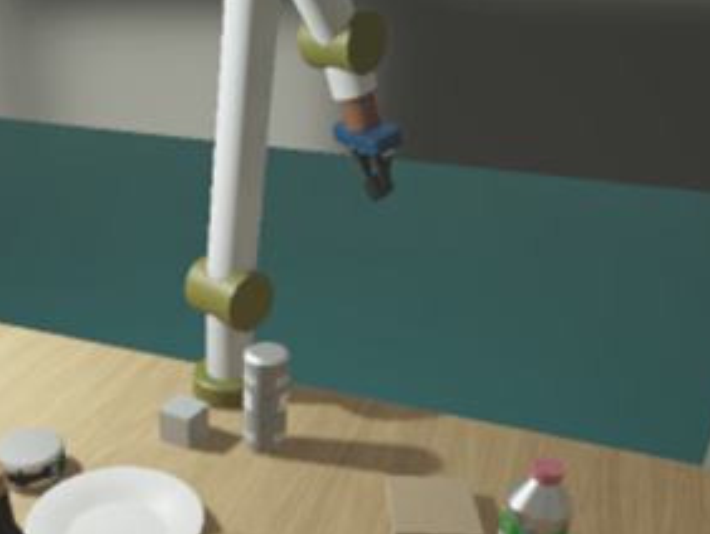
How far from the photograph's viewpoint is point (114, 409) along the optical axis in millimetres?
1048

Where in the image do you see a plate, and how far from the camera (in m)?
(114,525), 0.823 m

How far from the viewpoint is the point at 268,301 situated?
3.463ft

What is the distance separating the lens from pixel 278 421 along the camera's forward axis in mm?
961

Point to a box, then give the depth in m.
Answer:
[434,512], 0.866 m

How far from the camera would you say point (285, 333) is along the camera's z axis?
281.3cm

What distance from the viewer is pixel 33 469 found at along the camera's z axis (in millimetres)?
863

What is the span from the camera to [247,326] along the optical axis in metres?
1.039
